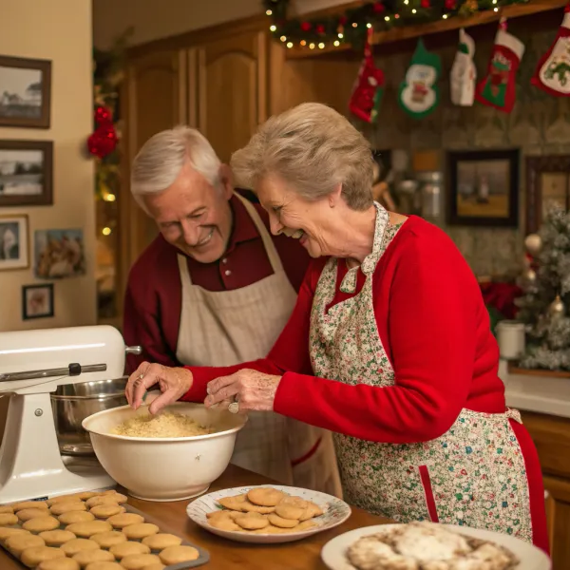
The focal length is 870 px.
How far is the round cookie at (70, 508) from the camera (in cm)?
161.6
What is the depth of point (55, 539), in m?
1.47
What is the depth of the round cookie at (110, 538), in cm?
145.3
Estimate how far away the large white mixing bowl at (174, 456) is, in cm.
163.6
